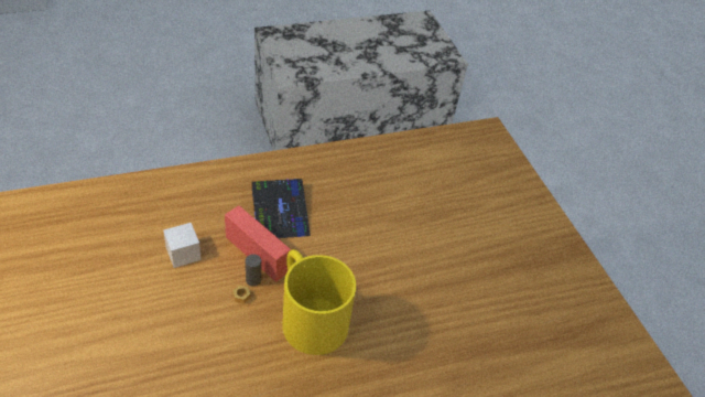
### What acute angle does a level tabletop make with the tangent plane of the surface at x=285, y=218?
approx. 11°

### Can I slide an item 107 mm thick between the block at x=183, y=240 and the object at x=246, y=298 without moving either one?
no

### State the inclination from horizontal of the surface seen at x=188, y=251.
approx. 89°

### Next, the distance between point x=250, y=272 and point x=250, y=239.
approx. 44 mm

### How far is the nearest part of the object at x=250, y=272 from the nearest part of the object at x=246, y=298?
approx. 9 mm

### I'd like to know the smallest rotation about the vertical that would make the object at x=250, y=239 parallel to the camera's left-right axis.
approx. 43°

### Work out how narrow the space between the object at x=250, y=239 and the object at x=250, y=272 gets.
approx. 9 mm

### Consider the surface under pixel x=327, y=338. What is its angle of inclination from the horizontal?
approx. 90°

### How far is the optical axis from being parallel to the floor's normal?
approx. 43°

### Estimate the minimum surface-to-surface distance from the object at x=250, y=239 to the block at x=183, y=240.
approx. 42 mm

